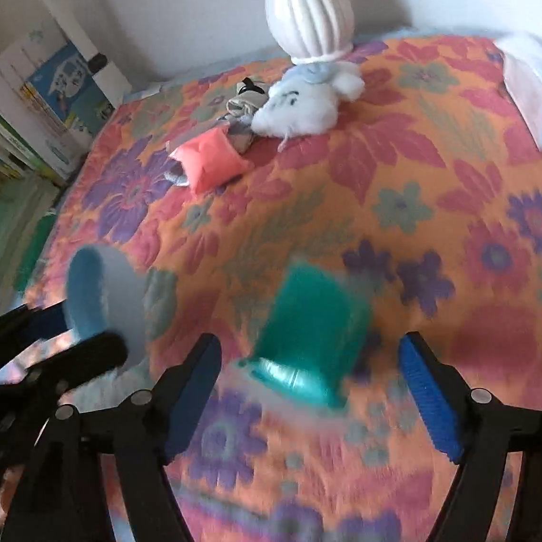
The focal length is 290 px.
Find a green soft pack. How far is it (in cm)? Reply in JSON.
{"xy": [312, 337], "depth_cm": 10.6}
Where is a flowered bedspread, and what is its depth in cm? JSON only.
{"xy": [470, 189], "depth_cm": 14.5}
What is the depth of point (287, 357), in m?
0.104
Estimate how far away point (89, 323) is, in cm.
13.6
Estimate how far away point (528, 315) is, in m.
0.105
